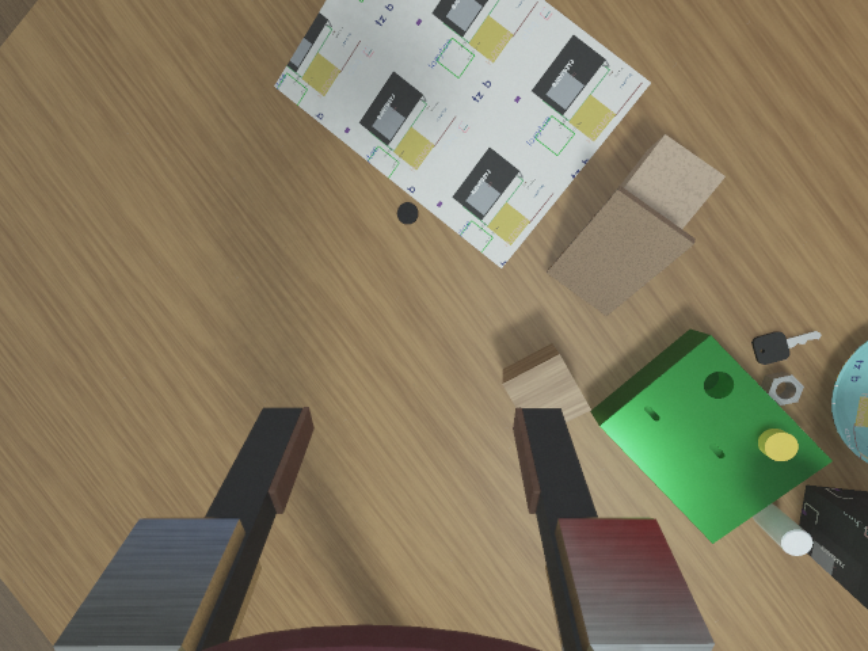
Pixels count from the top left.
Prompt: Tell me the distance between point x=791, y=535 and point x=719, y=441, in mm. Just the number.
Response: 102

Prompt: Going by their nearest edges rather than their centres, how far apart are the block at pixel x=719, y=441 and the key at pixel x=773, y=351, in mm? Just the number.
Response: 22

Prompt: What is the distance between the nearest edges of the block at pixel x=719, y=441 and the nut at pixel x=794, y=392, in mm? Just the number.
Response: 6

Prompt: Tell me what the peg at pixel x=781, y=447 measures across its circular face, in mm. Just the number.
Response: 25

